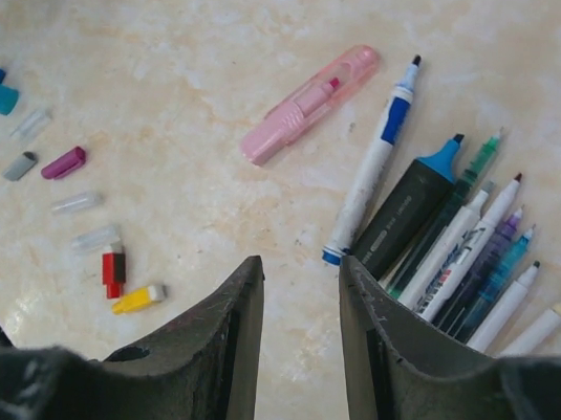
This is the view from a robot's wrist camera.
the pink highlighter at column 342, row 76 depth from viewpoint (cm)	29.6
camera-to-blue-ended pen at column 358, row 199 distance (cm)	27.4
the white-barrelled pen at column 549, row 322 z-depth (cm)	23.4
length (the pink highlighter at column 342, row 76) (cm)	10.9
